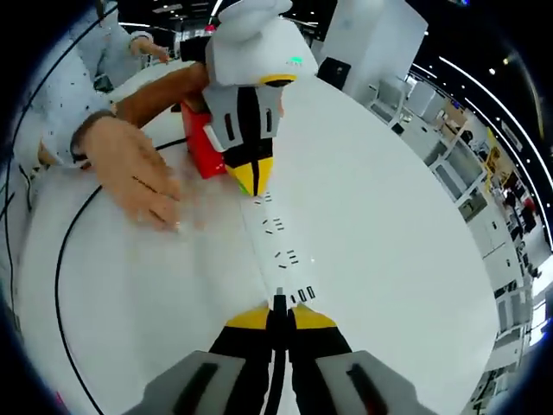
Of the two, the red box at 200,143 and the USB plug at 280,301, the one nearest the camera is the USB plug.
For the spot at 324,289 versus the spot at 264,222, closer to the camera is the spot at 324,289.
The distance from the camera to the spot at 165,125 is 0.30 m.
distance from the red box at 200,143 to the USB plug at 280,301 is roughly 0.18 m
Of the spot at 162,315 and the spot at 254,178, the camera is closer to the spot at 162,315.
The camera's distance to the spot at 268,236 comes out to 0.20 m.
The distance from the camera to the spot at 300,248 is 0.20 m.
